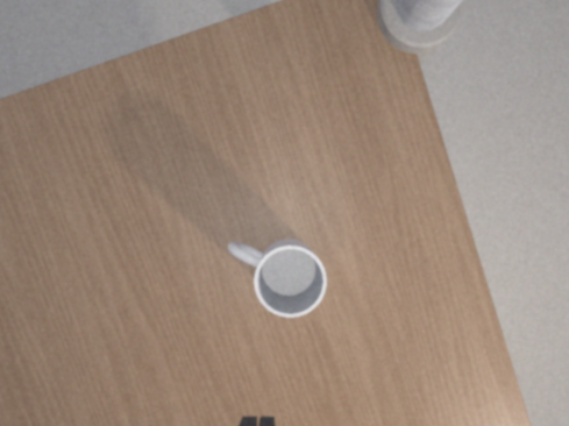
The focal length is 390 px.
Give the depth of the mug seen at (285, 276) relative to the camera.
44.8 cm
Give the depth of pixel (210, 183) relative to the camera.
45.0 cm
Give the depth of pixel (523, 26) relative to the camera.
134.2 cm
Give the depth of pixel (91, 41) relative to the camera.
132.8 cm
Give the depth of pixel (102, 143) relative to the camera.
44.9 cm
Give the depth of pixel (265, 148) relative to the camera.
45.1 cm
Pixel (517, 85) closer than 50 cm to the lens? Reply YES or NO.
NO
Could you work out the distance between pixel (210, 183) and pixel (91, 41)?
116.7 cm
